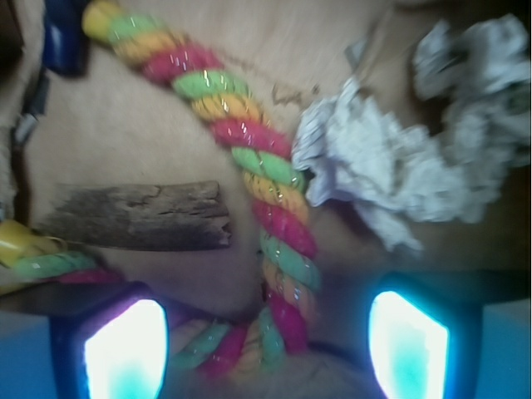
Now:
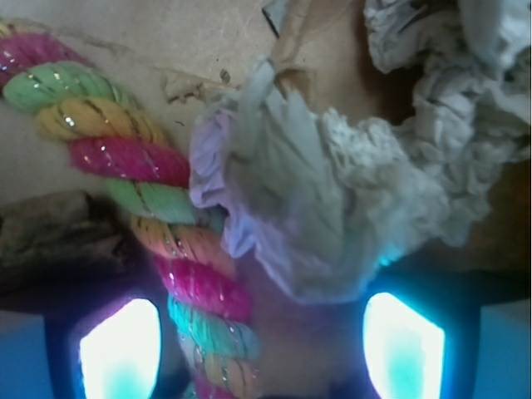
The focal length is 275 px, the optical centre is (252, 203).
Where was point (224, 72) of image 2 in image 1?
[315, 88]
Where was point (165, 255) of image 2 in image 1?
[268, 202]
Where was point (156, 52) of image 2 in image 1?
[273, 70]
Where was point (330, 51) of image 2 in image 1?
[389, 80]
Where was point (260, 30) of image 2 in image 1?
[342, 62]
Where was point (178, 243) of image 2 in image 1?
[278, 195]
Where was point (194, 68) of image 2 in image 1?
[296, 83]
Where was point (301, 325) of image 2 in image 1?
[349, 281]
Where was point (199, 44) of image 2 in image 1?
[301, 68]
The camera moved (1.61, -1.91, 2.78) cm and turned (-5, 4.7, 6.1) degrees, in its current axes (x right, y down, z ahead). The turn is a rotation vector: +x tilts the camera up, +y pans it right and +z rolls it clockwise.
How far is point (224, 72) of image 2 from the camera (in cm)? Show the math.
In image 1: (315, 88)
Lens distortion: small
With the camera's turn undone = (315, 88) rotated by (5, -4.7, -6.1) degrees = (280, 55)
Shift in x = 280 − 224 = 56 px
Pixels from centre = 280 − 252 = 28 px
Depth = (focal length × move right − pixels from centre × move ahead) / shift = (275 × 1.61 − 28 × 2.78) / 56 = (442.75 − 77.84) / 56 = 364.91 / 56 = 6.5 cm
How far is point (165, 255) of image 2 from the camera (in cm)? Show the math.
In image 1: (268, 202)
Lens distortion: small
With the camera's turn undone = (268, 202) rotated by (5, -4.7, -6.1) degrees = (244, 177)
Shift in x = 244 − 165 = 79 px
Pixels from centre = 244 − 252 = -8 px
Depth = (focal length × move right − pixels from centre × move ahead) / shift = (275 × 1.61 − (-8) × 2.78) / 79 = (442.75 − (-22.24)) / 79 = 464.99 / 79 = 5.9 cm
